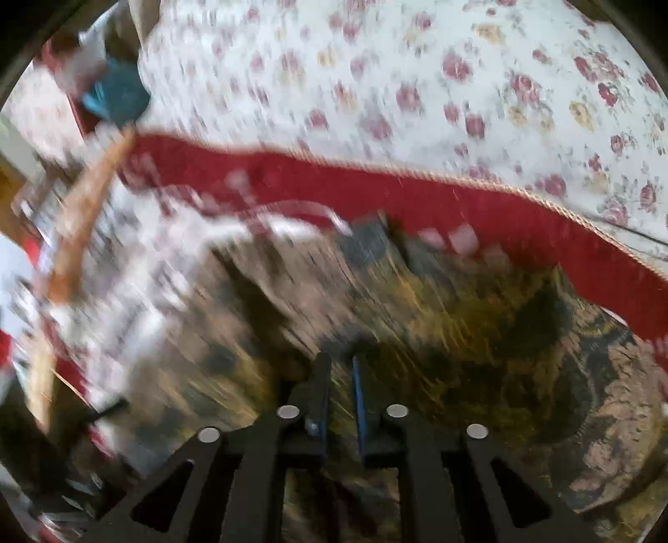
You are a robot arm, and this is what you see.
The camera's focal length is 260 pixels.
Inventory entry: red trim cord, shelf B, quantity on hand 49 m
Does the gap between the lens and the spot at pixel (x=306, y=422) exceed 4 centimetres? Reply YES or NO.
Answer: YES
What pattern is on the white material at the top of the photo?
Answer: It has a floral print of small pink, red and yellowish flowers.
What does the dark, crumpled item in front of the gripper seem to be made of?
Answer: It seems to be made of fabric.
What is the Euclidean distance between the spot located at (x=459, y=334) and the spot at pixel (x=325, y=193), in centimetres? A rough figure will do. Number only.
Answer: 18
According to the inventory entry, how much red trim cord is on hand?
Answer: 49 m
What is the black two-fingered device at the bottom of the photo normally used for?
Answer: It is used for gripping and picking up objects.
Is it the spot at pixel (x=371, y=420) or the spot at pixel (x=471, y=171) that's farther from the camera?
Answer: spot at pixel (x=471, y=171)
is the spot at pixel (x=471, y=432) behind the spot located at (x=459, y=334) depth-wise
Reply YES or NO.
Answer: NO
